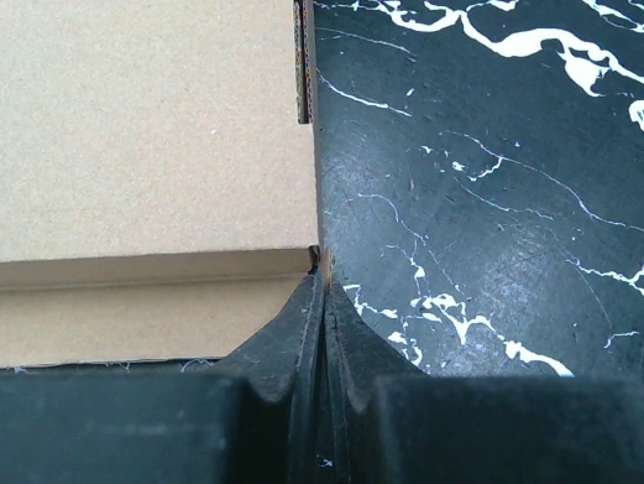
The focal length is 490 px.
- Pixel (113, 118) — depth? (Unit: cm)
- Pixel (113, 118) sits about 15.2 cm away.
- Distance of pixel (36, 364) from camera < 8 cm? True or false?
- false
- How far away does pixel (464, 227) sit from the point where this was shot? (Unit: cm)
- 17.8 cm from the camera.
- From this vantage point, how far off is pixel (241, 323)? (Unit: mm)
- Maybe 161 mm.
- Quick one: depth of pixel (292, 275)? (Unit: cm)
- Depth: 16.3 cm.
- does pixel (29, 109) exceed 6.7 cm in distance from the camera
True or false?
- true
